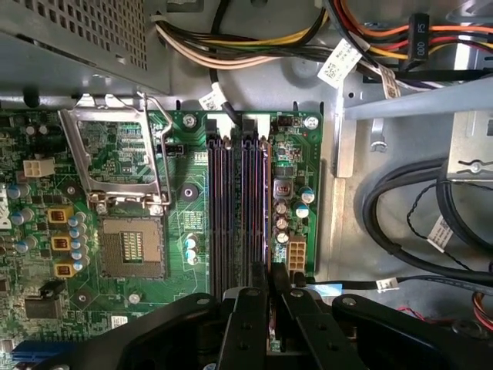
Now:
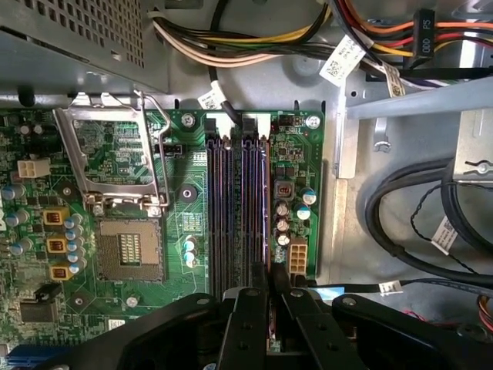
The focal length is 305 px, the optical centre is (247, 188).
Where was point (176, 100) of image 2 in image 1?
[178, 101]
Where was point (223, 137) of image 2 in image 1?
[223, 137]
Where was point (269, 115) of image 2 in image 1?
[268, 116]
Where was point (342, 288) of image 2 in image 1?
[340, 285]
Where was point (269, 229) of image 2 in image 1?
[269, 227]
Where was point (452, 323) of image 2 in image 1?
[448, 319]
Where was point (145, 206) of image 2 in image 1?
[148, 204]
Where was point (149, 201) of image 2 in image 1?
[152, 200]
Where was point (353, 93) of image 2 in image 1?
[351, 94]
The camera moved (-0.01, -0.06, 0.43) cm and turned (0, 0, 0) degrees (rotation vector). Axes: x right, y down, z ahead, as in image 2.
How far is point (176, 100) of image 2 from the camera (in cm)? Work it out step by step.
Match in image 1: (178, 101)
Lens distortion: small
With the camera's turn undone = (178, 101) rotated by (0, 0, 0) degrees = (178, 101)
Disparity in x = 178 − 176 = 2 px, too small to triangulate
Estimated depth ≈ 18.2 cm
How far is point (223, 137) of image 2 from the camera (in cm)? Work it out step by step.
Match in image 1: (223, 137)
Lens distortion: small
With the camera's turn undone = (223, 137) rotated by (0, 0, 0) degrees = (223, 137)
Disparity in x = 223 − 223 = 0 px, too small to triangulate
Estimated depth ≈ 16.4 cm
